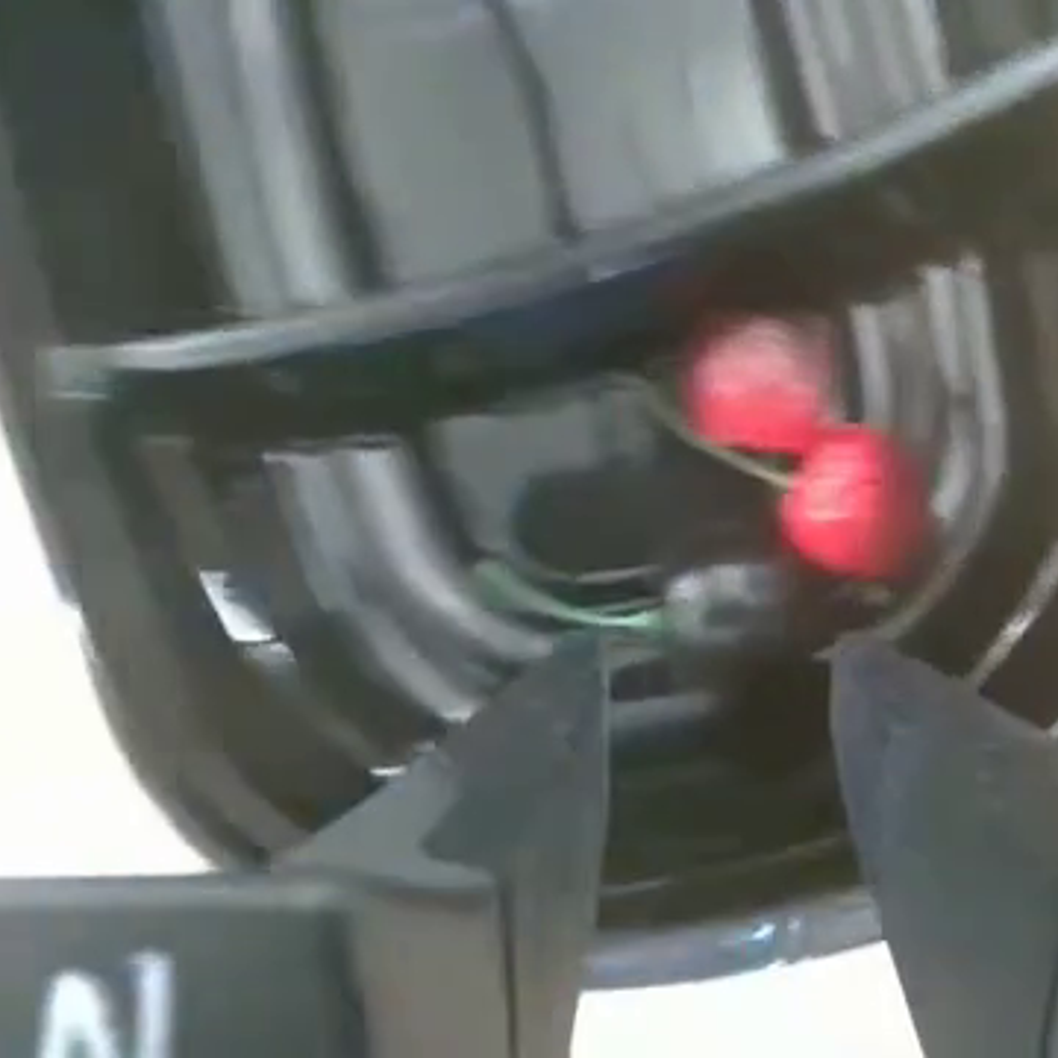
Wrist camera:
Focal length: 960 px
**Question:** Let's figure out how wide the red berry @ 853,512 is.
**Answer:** Approx. 2cm.

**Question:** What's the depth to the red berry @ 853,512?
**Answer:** Approx. 13cm.

